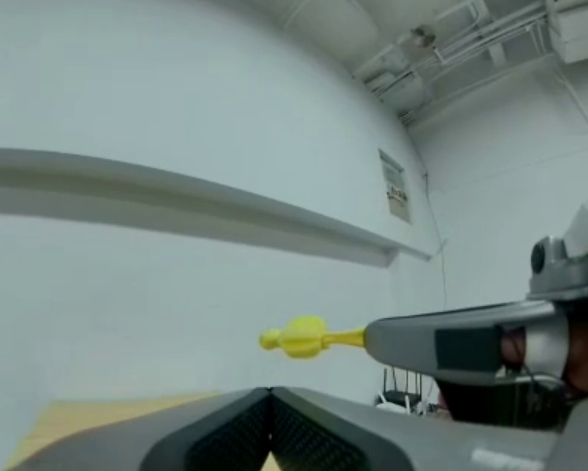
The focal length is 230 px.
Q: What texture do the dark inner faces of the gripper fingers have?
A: They have a fine, grid-like textured surface.
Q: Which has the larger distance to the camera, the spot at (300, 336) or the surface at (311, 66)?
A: The surface at (311, 66)
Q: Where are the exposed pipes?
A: On the ceiling.
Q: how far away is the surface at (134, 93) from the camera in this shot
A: 0.632 m
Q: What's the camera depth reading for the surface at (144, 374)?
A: 0.558 m
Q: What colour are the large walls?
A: White.
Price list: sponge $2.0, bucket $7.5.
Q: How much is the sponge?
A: $2.0
